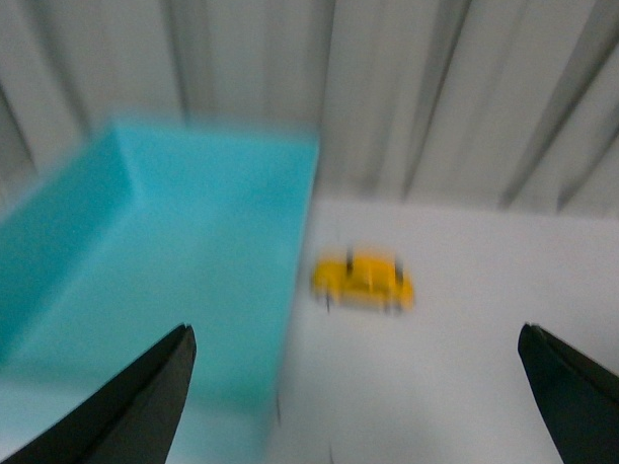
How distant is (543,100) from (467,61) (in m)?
0.107

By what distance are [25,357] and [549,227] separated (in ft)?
1.862

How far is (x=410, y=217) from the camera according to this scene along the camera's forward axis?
1.574 feet

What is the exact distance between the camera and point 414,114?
0.485m

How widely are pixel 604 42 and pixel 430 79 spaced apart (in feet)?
0.571

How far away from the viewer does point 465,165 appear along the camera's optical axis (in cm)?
53.9

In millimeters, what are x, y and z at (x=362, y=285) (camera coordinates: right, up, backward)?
(51, -52, -390)

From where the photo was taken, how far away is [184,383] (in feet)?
0.308

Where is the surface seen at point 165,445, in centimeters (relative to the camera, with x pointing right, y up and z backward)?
(-3.1, -4.6, -8.6)

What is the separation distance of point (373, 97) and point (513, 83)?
0.496 ft

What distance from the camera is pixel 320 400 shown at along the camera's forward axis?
32.1 centimetres

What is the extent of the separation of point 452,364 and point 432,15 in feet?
1.095

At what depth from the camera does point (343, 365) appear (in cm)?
34.2

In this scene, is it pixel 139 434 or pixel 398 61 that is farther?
pixel 398 61

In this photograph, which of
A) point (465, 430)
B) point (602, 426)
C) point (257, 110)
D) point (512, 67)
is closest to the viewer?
point (602, 426)

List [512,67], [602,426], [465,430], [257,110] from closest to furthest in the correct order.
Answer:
[602,426] < [465,430] < [512,67] < [257,110]

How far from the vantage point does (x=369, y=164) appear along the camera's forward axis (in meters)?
0.538

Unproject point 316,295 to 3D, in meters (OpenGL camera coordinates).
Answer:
(0.007, -0.060, -0.383)

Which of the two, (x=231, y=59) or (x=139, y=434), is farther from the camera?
(x=231, y=59)

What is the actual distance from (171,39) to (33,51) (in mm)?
165

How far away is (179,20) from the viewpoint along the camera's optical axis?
42.2 cm

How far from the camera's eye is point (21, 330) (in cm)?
34.1

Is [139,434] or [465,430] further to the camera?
[465,430]
